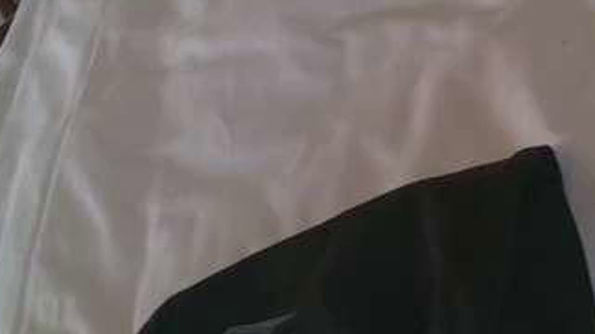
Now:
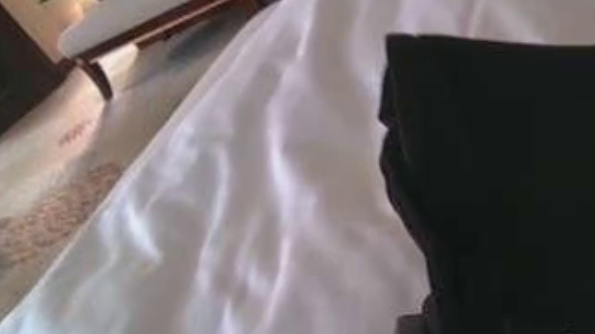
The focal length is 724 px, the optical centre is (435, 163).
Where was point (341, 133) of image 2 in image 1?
out of view
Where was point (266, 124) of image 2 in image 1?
out of view
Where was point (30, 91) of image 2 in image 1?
out of view
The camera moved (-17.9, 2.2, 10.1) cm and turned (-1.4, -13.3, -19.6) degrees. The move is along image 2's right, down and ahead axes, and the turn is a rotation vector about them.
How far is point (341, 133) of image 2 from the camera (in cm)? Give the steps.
Same point in image 1: out of view, so can't triangulate
Depth by eye: about 50.2 cm
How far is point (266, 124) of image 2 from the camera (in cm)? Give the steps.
Same point in image 1: out of view, so can't triangulate
Depth by eye: about 57.3 cm
